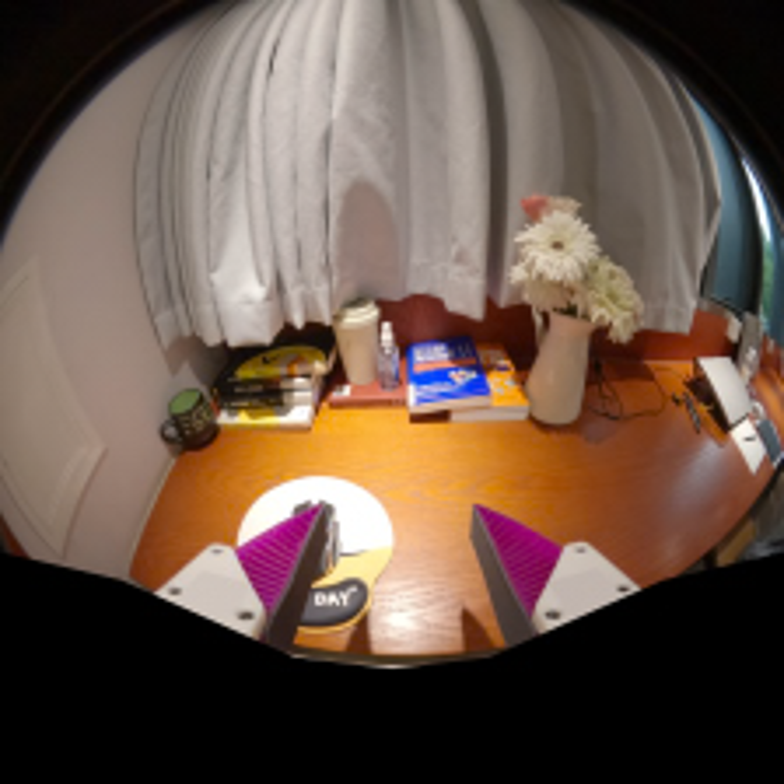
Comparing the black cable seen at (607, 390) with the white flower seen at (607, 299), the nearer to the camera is the white flower.
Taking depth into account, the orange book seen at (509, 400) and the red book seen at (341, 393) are 12.7 inches apart.
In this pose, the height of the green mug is 3.9 inches.
